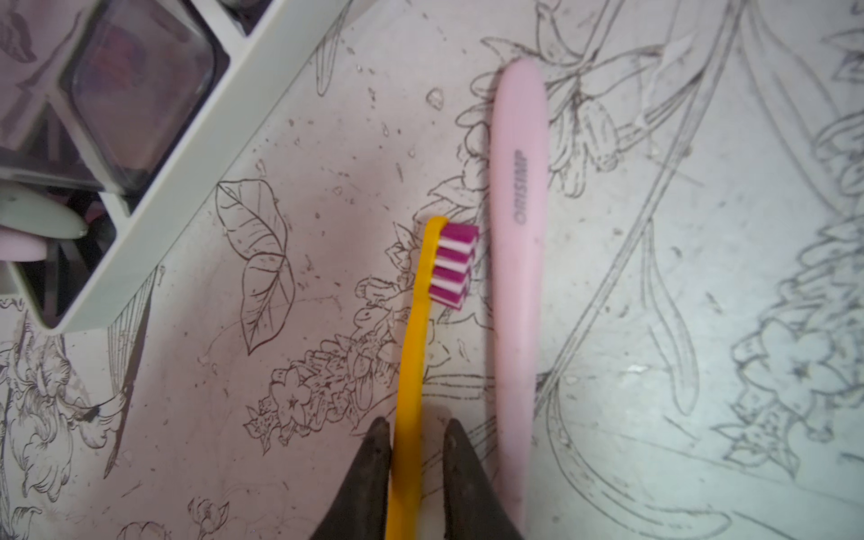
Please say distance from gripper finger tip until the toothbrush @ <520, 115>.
My estimate: 93 mm.
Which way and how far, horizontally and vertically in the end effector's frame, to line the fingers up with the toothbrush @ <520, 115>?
It's 28 mm right and 85 mm up.
